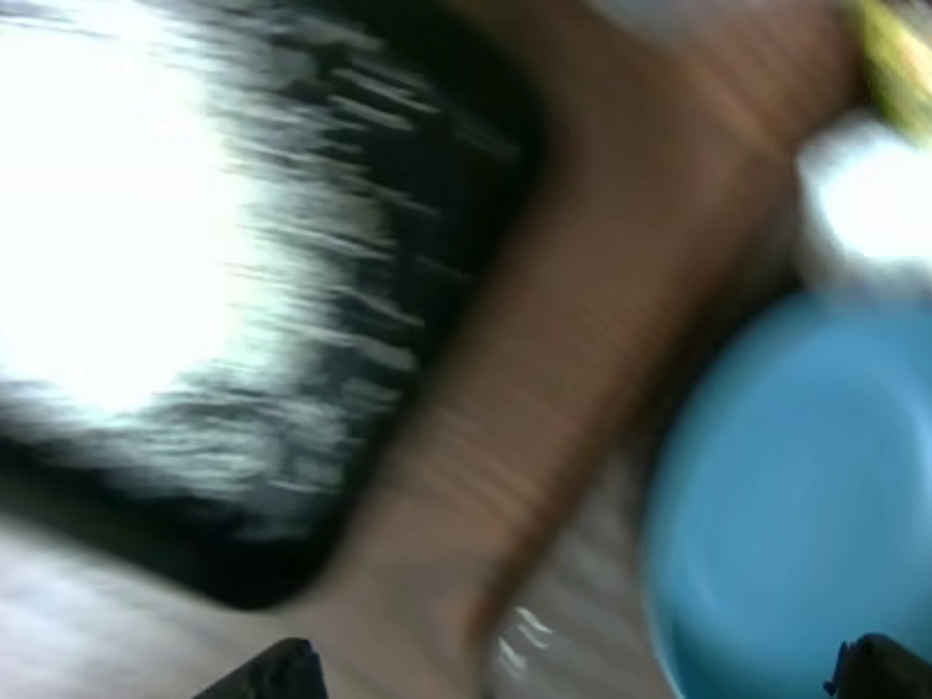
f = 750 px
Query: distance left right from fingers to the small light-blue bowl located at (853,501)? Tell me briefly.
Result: Best guess: 133 millimetres right.
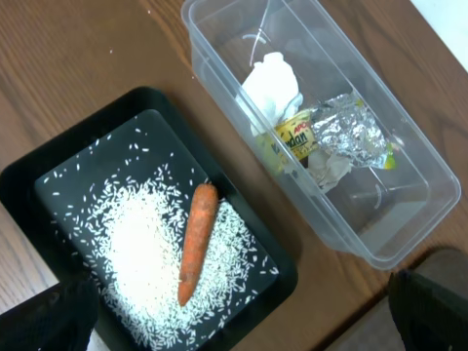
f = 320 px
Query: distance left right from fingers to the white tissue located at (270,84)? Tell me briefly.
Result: Best guess: 35 millimetres right.
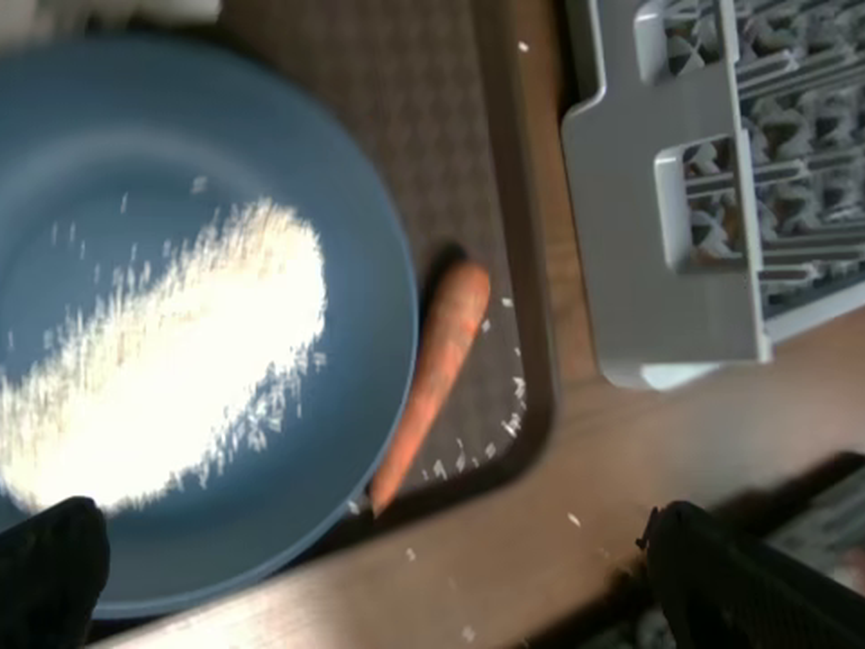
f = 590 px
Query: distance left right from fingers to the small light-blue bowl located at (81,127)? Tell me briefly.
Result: Best guess: 115 millimetres left.
